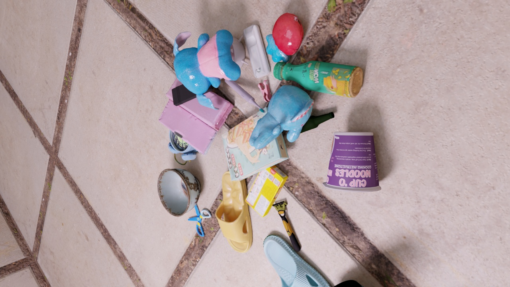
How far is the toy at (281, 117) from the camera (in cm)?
86.1
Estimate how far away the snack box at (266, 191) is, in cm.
102.8
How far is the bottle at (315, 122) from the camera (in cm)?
88.9
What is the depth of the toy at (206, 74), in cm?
96.3
